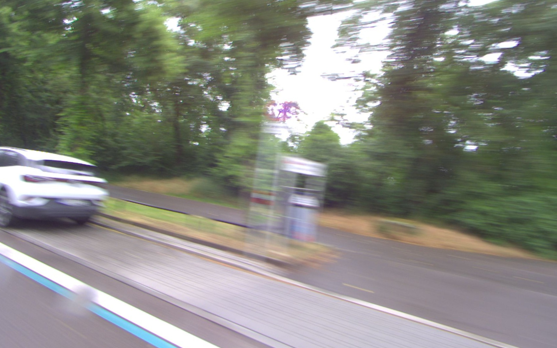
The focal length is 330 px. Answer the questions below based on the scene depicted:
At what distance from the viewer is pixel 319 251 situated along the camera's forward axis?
7.42 metres

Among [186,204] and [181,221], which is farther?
[186,204]

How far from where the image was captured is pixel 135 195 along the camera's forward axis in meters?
14.8

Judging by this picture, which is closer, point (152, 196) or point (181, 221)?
point (181, 221)

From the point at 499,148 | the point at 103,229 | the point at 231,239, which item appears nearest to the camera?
the point at 231,239

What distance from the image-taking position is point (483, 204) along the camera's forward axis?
1113 centimetres

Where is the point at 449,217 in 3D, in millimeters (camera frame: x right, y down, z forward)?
(6240, 1531, 11917)

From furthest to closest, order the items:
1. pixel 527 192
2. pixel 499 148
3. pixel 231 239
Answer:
pixel 499 148
pixel 527 192
pixel 231 239

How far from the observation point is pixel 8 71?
16.1m

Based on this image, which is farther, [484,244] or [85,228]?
[484,244]

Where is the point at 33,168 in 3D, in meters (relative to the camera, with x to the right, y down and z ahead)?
(-4.97, -0.10, 6.55)

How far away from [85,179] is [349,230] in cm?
802

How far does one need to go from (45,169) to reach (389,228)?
9.49 metres

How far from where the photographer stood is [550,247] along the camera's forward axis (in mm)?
10955

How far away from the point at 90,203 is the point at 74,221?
1.14 m

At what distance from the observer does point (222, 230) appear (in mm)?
7888

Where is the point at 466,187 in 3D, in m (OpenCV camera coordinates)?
(6.15, 0.43, 10.73)

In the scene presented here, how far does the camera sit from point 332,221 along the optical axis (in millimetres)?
12034

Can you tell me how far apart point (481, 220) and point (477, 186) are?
118 cm

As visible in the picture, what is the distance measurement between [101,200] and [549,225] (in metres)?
13.1

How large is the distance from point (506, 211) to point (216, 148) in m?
14.3

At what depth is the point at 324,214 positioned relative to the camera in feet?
42.8

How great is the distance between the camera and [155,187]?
17007 mm
